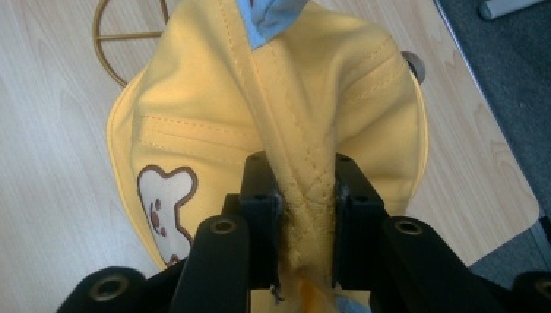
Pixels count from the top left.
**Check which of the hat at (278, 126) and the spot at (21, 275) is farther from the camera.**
The spot at (21, 275)

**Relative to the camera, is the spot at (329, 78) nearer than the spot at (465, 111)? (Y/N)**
Y

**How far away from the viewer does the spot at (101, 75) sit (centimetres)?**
33.3 cm

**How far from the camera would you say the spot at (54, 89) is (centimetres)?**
32.1 cm

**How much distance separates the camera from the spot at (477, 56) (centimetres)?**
124.8 cm

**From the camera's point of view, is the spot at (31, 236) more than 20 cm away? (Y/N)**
Y

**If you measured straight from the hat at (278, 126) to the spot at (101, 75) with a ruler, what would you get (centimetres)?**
31.7 cm

